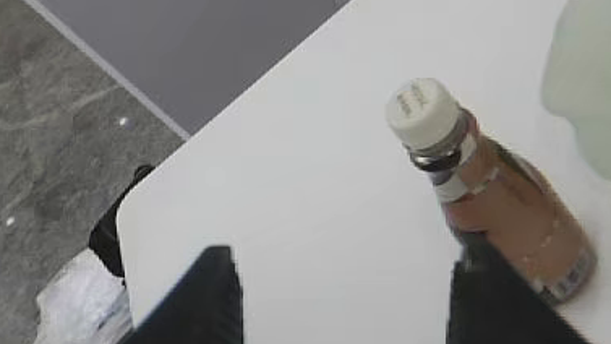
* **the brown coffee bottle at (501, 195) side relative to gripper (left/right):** Right.
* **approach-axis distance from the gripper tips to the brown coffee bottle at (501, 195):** 240 mm.
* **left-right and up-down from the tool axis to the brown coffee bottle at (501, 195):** Right by 84 mm; down by 136 mm.
